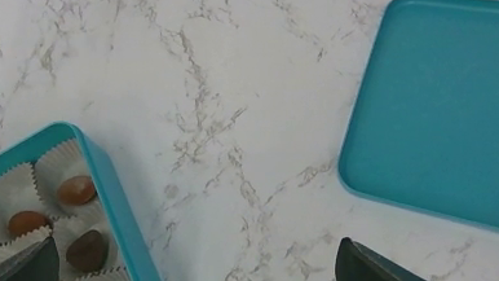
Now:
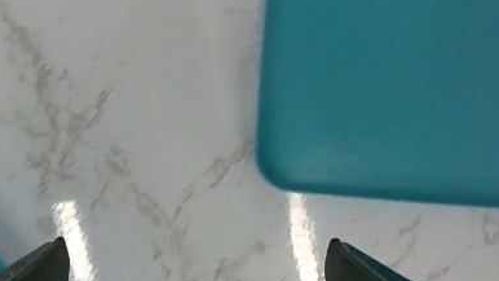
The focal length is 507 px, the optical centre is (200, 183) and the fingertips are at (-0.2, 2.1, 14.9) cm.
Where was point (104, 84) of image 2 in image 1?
[240, 106]
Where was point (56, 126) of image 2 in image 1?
[200, 127]
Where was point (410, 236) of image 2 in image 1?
[461, 256]
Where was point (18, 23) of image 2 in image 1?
[196, 63]
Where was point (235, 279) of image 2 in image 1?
[302, 260]
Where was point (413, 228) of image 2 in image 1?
[464, 249]
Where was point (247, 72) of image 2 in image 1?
[344, 112]
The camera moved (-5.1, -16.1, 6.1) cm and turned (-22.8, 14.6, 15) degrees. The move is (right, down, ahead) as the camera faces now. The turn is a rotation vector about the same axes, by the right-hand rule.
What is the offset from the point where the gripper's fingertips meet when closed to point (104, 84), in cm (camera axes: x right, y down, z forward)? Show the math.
Match in image 1: (240, 106)
Lens distortion: small
With the camera's turn undone = (240, 106) rotated by (22.8, -14.6, -15) degrees = (50, -120)
Disparity in y = -120 - 84 = -204 px
Pixels from centre = -120 - 183 = -303 px
Depth = (focal length × move down - pixels from centre × move ahead) / disparity = (507 × (-16.1) - (-303) × 6.1) / (-204) = (-8162.7 - (-1848.3)) / (-204) = -6314.4 / (-204) = 31.0 cm
Right of the camera = (x - centre x) × depth / focal length = (104 - 200) × 31.0 / 507 = -5.9 cm
Down from the camera = (y - centre y) × depth / focal length = (84 - 183) × 31.0 / 507 = -6.1 cm
Offset = (right, down, depth) - fingertips = (-5.9, -6.1, 31.0) - (-0.2, 2.1, 14.9) = (-5.7, -8.2, 16.1) cm
Between the fingers? no
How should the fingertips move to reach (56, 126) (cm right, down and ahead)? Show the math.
Match in image 1: (200, 127)
Lens distortion: small
With the camera's turn undone = (200, 127) rotated by (22.8, -14.6, -15) degrees = (11, -84)
Disparity in y = -84 - 126 = -210 px
Pixels from centre = -84 - 183 = -267 px
Depth = (focal length × move down - pixels from centre × move ahead) / disparity = (507 × (-16.1) - (-267) × 6.1) / (-210) = (-8162.7 - (-1628.7)) / (-210) = -6534 / (-210) = 31.1 cm
Right of the camera = (x - centre x) × depth / focal length = (56 - 200) × 31.1 / 507 = -8.8 cm
Down from the camera = (y - centre y) × depth / focal length = (126 - 183) × 31.1 / 507 = -3.5 cm
Offset = (right, down, depth) - fingertips = (-8.8, -3.5, 31.1) - (-0.2, 2.1, 14.9) = (-8.6, -5.6, 16.2) cm
Between the fingers? no
